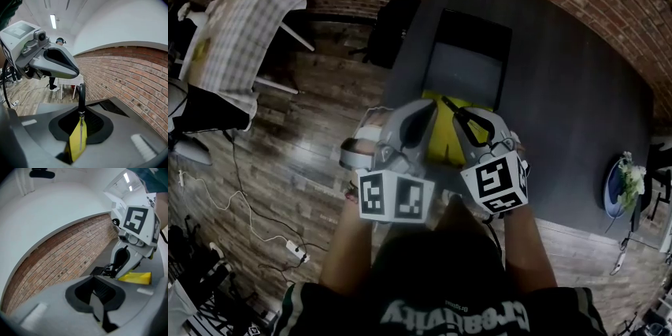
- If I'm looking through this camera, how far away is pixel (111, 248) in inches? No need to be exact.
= 29
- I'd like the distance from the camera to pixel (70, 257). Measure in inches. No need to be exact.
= 29
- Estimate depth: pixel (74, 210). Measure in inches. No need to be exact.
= 27
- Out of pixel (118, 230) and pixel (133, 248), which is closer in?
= pixel (133, 248)
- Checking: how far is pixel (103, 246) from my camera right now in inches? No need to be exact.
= 39
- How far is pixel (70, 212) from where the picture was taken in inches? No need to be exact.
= 26
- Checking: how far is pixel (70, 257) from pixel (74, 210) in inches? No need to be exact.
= 31
